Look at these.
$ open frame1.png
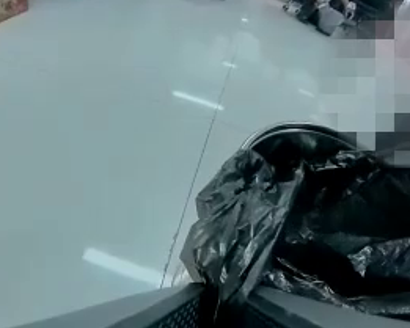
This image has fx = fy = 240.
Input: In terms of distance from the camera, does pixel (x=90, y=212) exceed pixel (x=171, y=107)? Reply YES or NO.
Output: NO
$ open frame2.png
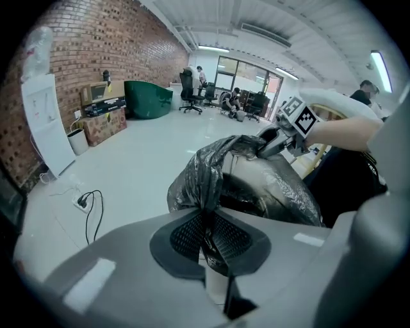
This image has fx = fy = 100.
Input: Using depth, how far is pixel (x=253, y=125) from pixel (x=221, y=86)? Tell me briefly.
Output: Close to 117.8in.
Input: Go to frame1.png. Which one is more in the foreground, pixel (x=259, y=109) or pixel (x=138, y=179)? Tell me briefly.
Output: Pixel (x=138, y=179).
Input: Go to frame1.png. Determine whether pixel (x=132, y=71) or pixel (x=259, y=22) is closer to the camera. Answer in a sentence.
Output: Pretty sure it's pixel (x=132, y=71).
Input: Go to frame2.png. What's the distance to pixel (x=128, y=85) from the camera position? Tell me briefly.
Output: Approximately 38.6in.
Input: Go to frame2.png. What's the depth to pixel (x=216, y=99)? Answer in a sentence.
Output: The depth is 156.0in.
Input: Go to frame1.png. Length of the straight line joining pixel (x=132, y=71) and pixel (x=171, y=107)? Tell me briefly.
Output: About 9.3in, straight-line.
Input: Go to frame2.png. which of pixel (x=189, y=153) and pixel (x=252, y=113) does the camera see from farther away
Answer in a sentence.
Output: That's pixel (x=252, y=113).
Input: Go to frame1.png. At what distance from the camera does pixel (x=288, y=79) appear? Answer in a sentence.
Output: It's roughly 43.1in from the lens.
